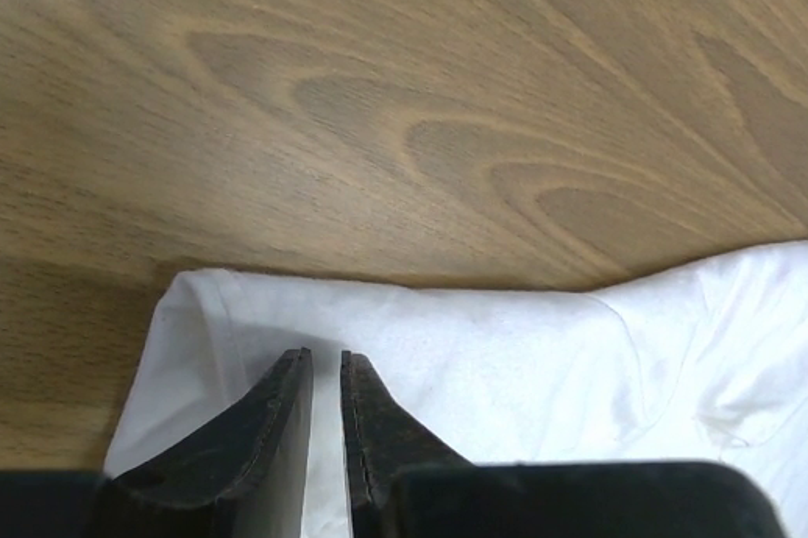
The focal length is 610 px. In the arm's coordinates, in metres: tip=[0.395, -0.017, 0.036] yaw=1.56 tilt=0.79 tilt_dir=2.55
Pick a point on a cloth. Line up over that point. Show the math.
Cloth: pixel (710, 357)
Where the gripper would land: (307, 349)
Error right in the picture ≈ 0.180 m
Error up in the picture ≈ -0.035 m
Picture right, in the arm's axes = (cos(yaw), sin(yaw)) = (cos(1.56), sin(1.56)) = (0.011, 1.000)
Picture up, in the arm's axes = (-sin(yaw), cos(yaw)) = (-1.000, 0.011)
Move = error right × picture right + error up × picture up = 0.180 × (0.011, 1.000) + (-0.035) × (-1.000, 0.011) = (0.037, 0.180) m
New position = tip + move = (0.395, -0.017) + (0.037, 0.180) = (0.432, 0.163) m
Length of the move = √(0.037² + 0.180²) = 0.184 m
Lined up before moving (within 0.02 m)? 0.184 ≥ 0.02, so no
